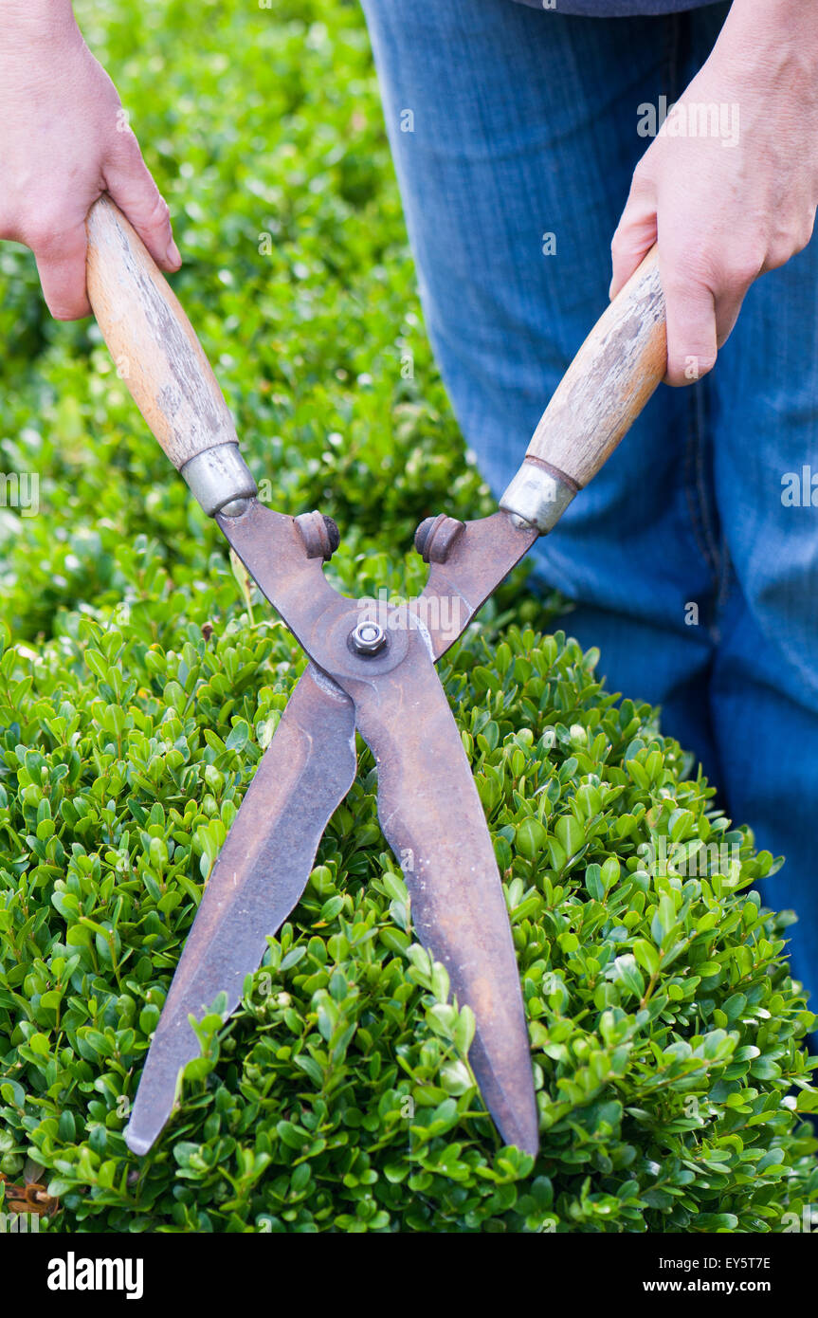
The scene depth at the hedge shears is 31.8 inches.
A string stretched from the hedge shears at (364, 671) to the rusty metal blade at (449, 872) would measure 4.1 inches.
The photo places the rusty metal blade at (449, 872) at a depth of 30.2 inches.
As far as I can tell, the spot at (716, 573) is 43.7 inches from the camera.
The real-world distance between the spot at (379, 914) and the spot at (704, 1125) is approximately 6.9 inches.
